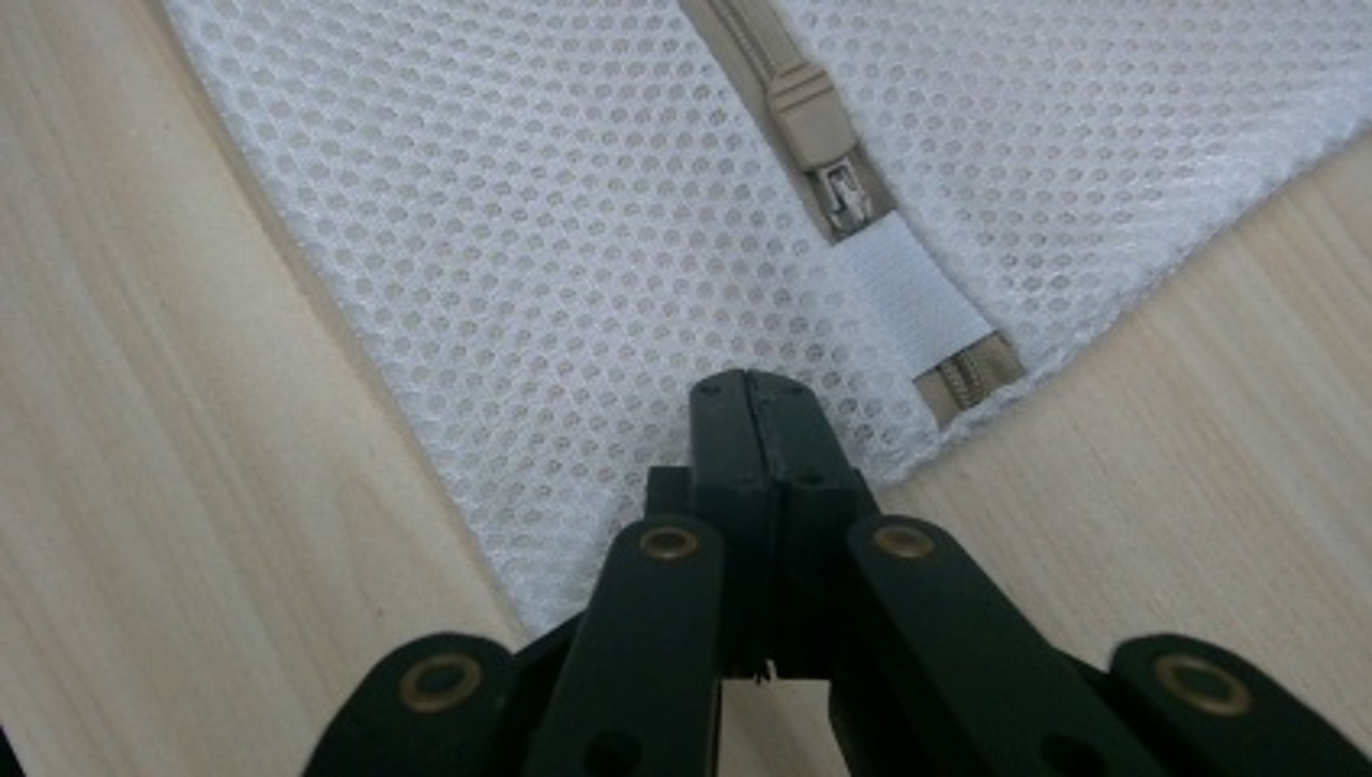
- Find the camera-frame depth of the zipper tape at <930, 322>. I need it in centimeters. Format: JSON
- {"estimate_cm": 11.3}
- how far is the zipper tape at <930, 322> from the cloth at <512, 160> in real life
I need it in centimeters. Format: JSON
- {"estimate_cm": 7.4}
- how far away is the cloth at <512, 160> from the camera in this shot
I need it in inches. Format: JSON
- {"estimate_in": 4.7}
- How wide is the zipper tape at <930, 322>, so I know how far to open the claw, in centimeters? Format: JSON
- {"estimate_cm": 1.4}
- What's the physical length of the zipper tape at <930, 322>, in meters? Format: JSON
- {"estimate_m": 0.025}
